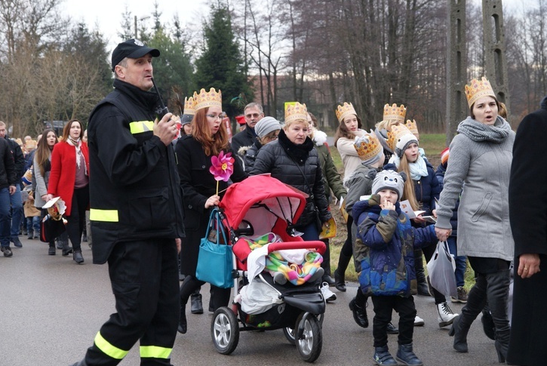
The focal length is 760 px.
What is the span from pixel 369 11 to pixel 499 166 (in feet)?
90.8

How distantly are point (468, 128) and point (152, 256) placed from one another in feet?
9.38

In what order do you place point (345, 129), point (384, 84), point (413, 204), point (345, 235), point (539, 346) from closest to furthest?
point (539, 346), point (413, 204), point (345, 129), point (345, 235), point (384, 84)

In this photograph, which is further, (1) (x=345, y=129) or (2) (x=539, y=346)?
(1) (x=345, y=129)

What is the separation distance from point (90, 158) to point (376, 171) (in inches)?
139

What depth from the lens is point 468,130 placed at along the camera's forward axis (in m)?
6.13

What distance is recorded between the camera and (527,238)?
164 inches

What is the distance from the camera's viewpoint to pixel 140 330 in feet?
15.5

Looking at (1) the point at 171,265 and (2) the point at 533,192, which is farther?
(1) the point at 171,265

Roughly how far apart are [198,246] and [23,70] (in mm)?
34943

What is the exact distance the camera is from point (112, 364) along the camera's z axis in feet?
15.4

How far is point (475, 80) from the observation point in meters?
6.49

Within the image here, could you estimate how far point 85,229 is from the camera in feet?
50.6

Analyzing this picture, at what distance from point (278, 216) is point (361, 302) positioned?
118cm

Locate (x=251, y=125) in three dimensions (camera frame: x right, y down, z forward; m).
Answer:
(-0.30, -0.78, 10.33)

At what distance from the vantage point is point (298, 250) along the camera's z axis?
20.8 feet

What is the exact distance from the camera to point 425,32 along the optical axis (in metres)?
33.0

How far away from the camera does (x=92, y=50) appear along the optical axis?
5592 centimetres

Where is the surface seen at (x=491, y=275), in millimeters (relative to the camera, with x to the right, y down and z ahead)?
(1722, 733, 5978)

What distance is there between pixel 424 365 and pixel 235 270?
1.76 meters

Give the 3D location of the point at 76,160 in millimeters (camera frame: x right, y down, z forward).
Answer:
(-3184, -366, 12264)

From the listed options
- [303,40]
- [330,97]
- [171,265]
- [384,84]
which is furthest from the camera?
[330,97]

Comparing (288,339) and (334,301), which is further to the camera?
(334,301)
